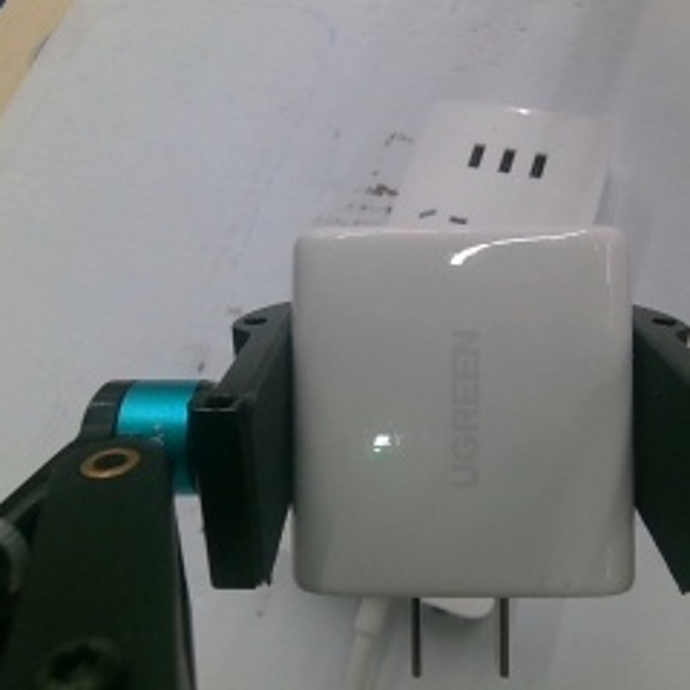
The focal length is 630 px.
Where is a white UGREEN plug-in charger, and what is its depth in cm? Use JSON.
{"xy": [461, 323], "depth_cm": 9.0}
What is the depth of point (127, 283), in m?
0.326
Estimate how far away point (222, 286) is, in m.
0.314
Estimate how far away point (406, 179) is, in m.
0.282
